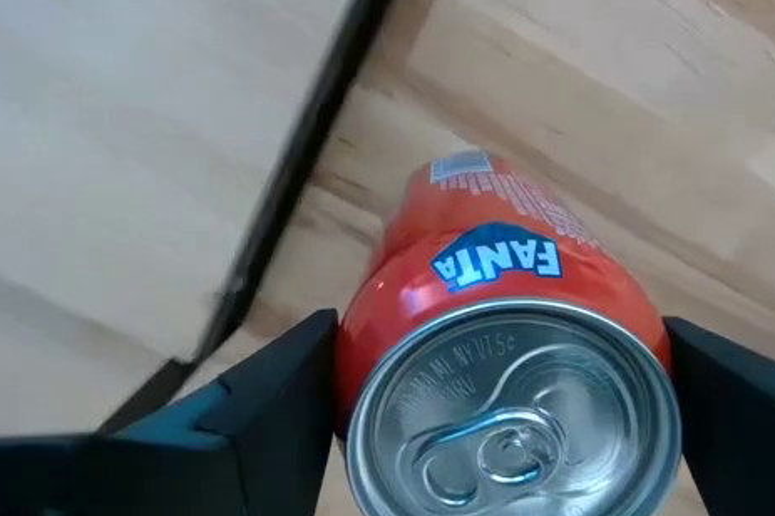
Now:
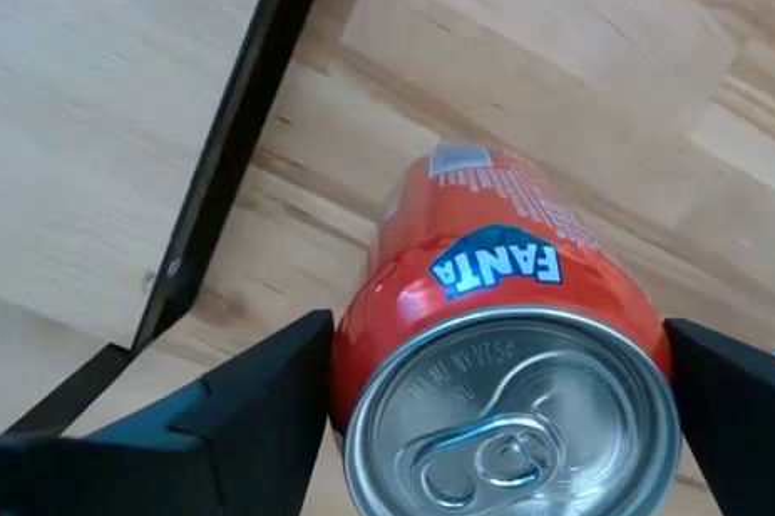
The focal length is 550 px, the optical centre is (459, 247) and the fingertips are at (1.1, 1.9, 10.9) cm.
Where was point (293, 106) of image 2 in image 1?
[357, 128]
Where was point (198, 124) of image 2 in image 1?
[267, 146]
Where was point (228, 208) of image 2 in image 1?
[284, 226]
